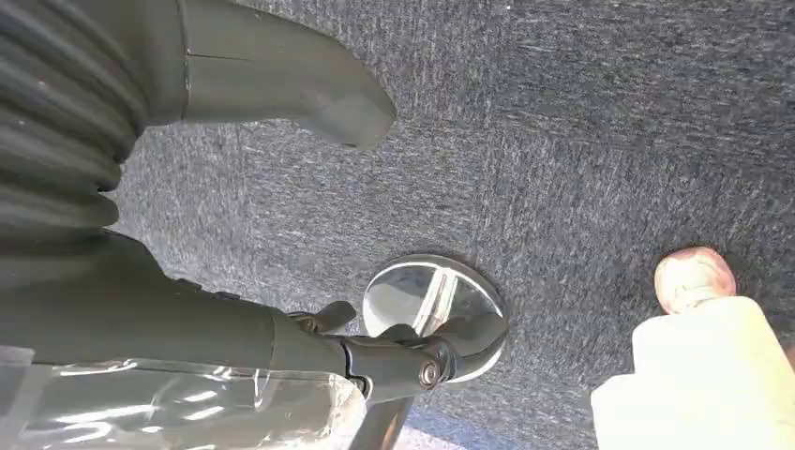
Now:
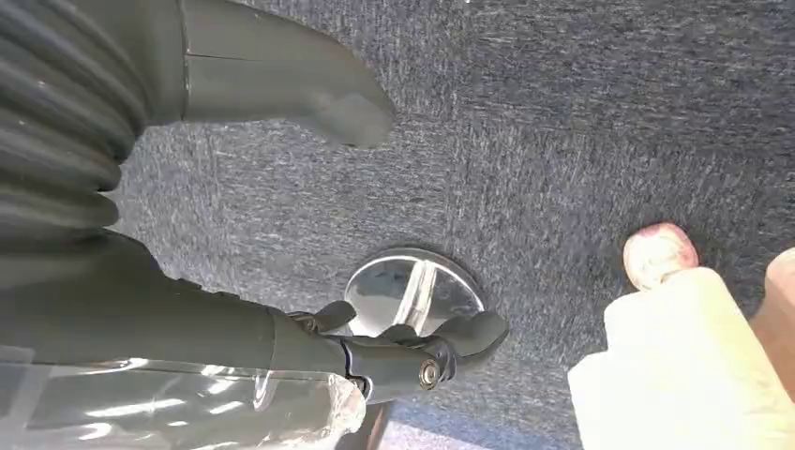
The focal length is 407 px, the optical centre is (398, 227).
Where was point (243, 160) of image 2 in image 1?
[271, 157]
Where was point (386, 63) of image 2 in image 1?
[420, 67]
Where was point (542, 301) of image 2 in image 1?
[565, 318]
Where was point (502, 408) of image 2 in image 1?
[515, 422]
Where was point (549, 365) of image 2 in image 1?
[568, 383]
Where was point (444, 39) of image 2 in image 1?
[481, 46]
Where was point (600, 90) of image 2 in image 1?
[642, 105]
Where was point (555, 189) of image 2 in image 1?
[587, 205]
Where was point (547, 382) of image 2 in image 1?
[565, 399]
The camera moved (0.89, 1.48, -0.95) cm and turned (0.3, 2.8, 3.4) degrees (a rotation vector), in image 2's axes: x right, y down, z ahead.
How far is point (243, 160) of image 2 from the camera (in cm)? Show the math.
Match in image 1: (271, 157)
Lens distortion: small
Without the rotation = (271, 157) rotated by (-0.3, -2.8, -3.4) degrees = (245, 166)
Parallax in y = 166 - 160 = 6 px, too small to triangulate
Estimated depth ≈ 87.3 cm
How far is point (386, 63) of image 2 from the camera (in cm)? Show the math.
Match in image 1: (420, 67)
Lens distortion: small
Without the rotation = (420, 67) rotated by (-0.3, -2.8, -3.4) degrees = (391, 69)
Parallax in y = 69 - 63 = 6 px, too small to triangulate
Estimated depth ≈ 69.9 cm
